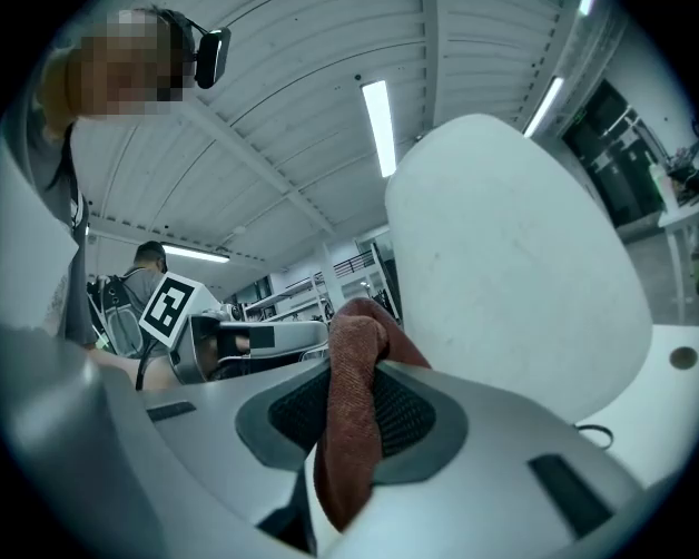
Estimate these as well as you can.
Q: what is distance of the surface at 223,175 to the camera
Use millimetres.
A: 1532 millimetres
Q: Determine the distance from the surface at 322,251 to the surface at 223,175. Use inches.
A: 92.6 inches
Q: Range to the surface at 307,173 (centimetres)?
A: 203.7 centimetres
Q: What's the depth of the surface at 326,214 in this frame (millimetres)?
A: 3121 millimetres
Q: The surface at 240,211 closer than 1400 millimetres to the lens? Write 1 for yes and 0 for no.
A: 0
